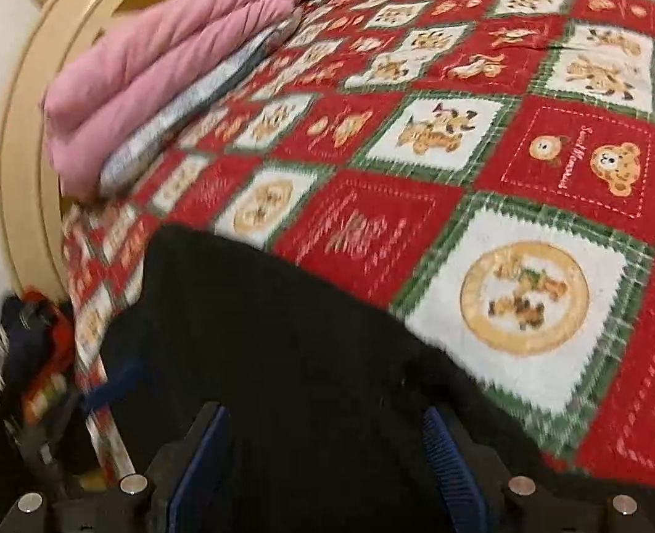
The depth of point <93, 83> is 46.7cm.
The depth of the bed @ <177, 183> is 41.7cm.
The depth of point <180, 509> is 6.2cm.
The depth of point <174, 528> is 5.6cm.
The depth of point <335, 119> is 30.4cm.
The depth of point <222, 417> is 9.5cm.
